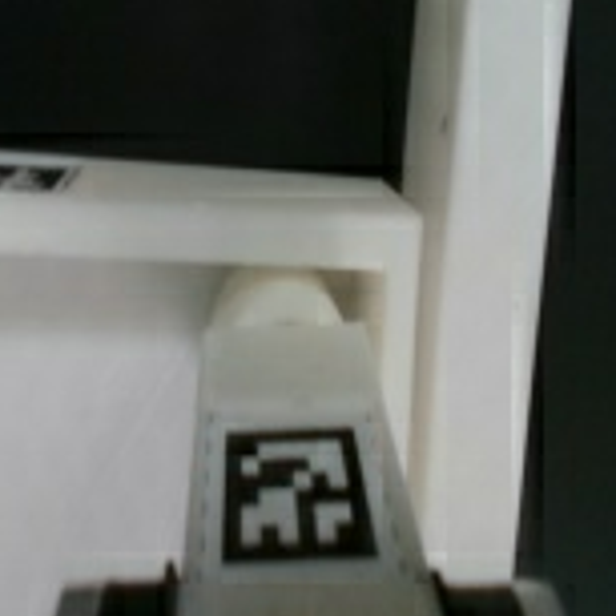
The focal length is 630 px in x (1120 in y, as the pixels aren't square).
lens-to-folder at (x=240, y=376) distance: not visible
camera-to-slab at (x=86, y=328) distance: 143 mm
